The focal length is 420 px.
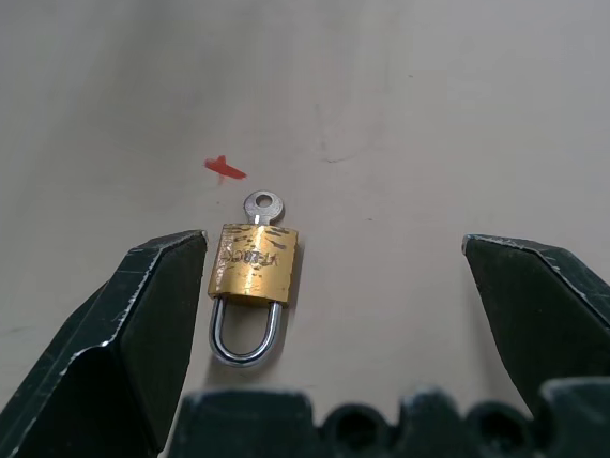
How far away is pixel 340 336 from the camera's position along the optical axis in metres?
0.12

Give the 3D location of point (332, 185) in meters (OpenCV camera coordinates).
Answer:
(0.009, -0.015, 0.144)

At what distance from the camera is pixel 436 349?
11.5 cm

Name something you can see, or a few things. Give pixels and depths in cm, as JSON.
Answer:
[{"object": "small red scrap", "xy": [223, 166], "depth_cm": 14.9}]

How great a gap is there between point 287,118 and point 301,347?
8.5 centimetres

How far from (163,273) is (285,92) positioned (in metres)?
0.11

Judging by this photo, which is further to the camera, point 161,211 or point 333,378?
point 161,211

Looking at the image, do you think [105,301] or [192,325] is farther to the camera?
[192,325]

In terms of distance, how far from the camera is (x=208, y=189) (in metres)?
0.14

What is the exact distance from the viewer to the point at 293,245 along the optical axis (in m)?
0.13

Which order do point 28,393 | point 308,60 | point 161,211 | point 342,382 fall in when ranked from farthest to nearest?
point 308,60 → point 161,211 → point 342,382 → point 28,393

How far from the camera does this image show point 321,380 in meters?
0.11

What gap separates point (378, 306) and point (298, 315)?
0.02 m

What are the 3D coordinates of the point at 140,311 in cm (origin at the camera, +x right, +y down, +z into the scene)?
(-2.5, 1.3, 6.4)

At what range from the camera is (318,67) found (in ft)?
0.56

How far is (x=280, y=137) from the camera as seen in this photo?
155 millimetres

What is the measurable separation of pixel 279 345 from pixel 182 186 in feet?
0.21

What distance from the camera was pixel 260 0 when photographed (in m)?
0.19
